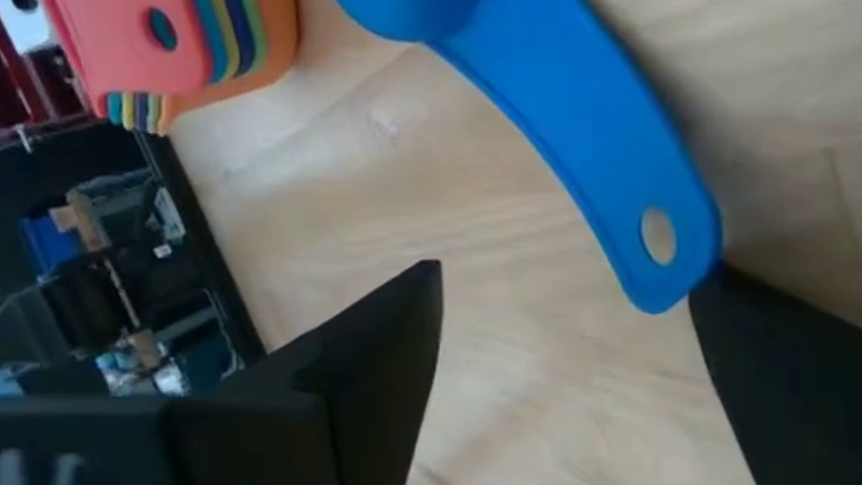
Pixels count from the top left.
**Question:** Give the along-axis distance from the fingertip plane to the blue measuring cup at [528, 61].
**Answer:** To be level with the blue measuring cup at [528, 61], the gripper must still advance 1.0 centimetres.

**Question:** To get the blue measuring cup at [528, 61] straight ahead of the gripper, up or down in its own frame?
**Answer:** To aim directly at the blue measuring cup at [528, 61], the end effector must shift, in its own frame, up.

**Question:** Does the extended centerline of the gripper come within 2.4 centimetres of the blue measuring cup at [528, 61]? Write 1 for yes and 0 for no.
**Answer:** 0

